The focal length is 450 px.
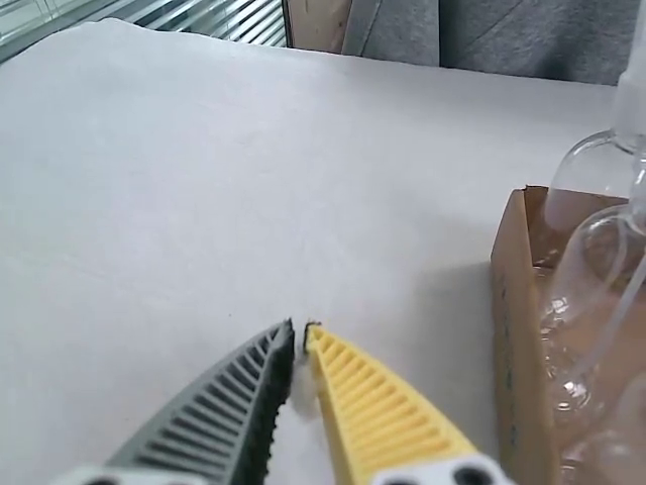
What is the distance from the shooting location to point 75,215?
0.366 metres

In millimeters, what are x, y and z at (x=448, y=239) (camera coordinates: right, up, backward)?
(90, 3, -331)

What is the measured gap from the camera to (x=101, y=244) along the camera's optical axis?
343 mm

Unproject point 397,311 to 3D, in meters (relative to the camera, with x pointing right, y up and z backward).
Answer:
(0.047, -0.043, -0.292)

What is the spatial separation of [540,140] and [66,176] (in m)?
0.416

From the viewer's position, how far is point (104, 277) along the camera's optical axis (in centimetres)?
32.1

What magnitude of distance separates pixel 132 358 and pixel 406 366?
0.538 ft

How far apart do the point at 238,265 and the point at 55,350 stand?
0.124 m

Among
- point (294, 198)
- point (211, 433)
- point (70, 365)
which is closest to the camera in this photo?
point (211, 433)

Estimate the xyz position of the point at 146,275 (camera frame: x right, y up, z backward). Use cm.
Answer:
(-12.4, -2.2, -32.0)

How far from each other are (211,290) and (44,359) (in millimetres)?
106

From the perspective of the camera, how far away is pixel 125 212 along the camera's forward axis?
365 millimetres

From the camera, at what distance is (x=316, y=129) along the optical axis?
0.433 meters

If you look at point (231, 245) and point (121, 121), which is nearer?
point (231, 245)

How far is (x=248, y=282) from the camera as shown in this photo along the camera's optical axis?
312 millimetres

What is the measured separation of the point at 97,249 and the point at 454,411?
270 mm

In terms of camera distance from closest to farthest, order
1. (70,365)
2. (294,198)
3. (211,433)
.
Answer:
(211,433) → (70,365) → (294,198)

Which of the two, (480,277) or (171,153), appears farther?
(171,153)

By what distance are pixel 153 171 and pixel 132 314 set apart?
0.152 metres

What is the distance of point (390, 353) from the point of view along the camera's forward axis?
0.272m

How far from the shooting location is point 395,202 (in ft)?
1.184

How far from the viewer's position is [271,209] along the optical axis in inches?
14.18
